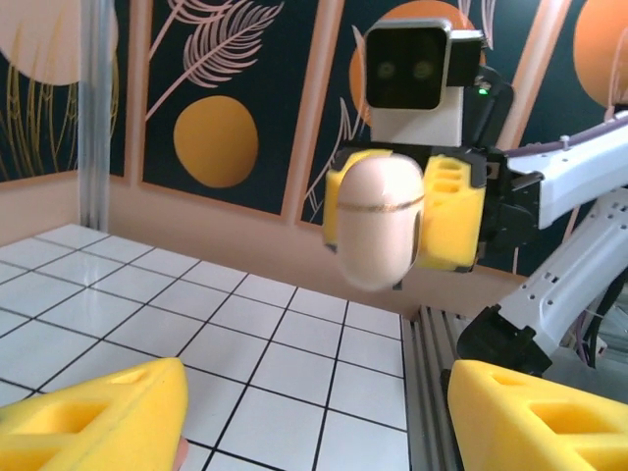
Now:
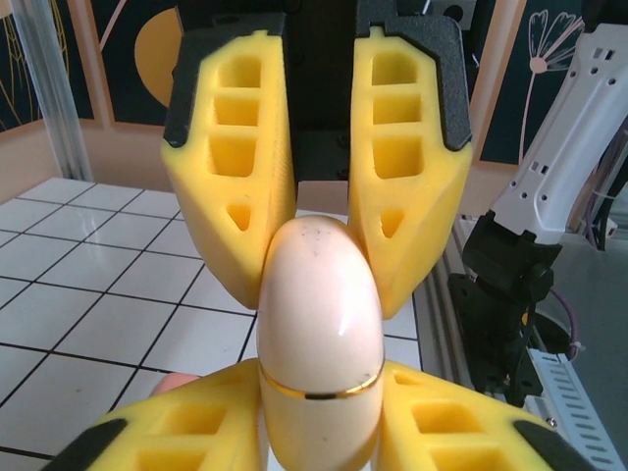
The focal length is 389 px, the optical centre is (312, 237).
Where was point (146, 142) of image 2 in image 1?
[165, 204]
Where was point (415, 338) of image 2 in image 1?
[405, 429]
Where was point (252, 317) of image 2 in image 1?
[244, 384]
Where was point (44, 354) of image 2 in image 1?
[29, 393]
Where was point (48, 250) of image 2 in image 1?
[53, 291]
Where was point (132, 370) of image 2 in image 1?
hidden
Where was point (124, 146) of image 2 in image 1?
[144, 205]
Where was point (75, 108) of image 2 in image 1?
[108, 165]
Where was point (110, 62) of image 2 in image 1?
[151, 130]
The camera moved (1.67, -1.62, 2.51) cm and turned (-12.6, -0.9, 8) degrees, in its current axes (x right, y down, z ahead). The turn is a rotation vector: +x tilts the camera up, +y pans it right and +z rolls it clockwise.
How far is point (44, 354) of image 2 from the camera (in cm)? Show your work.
Same point in image 1: (29, 393)
Lens distortion: small
With the camera's turn undone = (29, 393) rotated by (12.6, 0.9, -8) degrees = (74, 333)
Shift in x = 74 - 44 = 30 px
Pixels from centre = 74 - 312 = -238 px
Depth = (focal length · move right - pixels from centre · move ahead) / shift = (389 · 1.67 - (-238) · 2.51) / 30 = (649.63 - (-597.38)) / 30 = 1247.01 / 30 = 41.6 cm
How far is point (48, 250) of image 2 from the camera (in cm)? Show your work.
Same point in image 1: (53, 291)
Lens distortion: small
With the camera's turn undone = (53, 291) rotated by (12.6, 0.9, -8) degrees = (70, 239)
Shift in x = 70 - 48 = 22 px
Pixels from centre = 70 - 312 = -242 px
Depth = (focal length · move right - pixels from centre · move ahead) / shift = (389 · 1.67 - (-242) · 2.51) / 22 = (649.63 - (-607.42)) / 22 = 1257.05 / 22 = 57.1 cm
